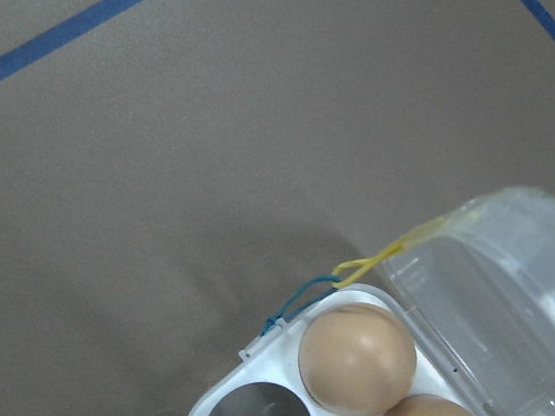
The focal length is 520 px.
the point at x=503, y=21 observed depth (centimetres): 29.1
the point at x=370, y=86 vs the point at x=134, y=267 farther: point at x=370, y=86
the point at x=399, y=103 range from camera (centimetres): 26.9
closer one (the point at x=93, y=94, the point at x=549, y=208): point at x=549, y=208
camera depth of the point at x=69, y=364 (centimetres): 21.8
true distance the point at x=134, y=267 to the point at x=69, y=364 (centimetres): 4.7
